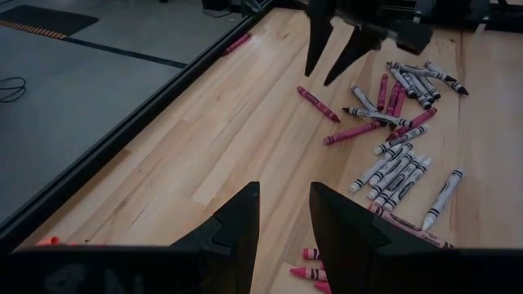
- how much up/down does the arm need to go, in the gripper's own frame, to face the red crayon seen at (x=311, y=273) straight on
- down by 12.2 centimeters
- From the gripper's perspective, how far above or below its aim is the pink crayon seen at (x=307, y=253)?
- down by 11.5 centimeters
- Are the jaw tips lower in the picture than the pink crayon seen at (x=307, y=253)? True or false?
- false
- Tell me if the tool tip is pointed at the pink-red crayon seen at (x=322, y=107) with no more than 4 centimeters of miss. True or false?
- false
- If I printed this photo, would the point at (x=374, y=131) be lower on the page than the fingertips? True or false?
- false
